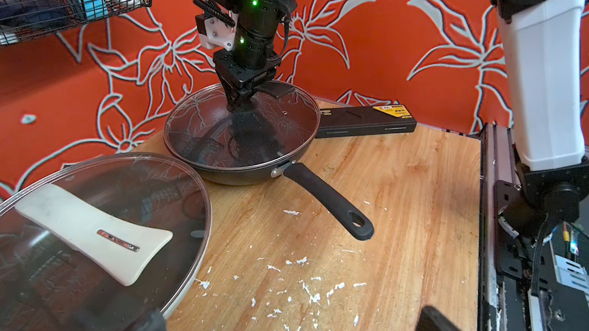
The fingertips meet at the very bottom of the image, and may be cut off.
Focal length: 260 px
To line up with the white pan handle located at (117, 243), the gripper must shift left.
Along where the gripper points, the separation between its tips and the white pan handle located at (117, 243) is 13 centimeters.
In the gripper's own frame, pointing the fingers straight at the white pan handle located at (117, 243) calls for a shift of 17 centimeters left and 8 centimeters down.
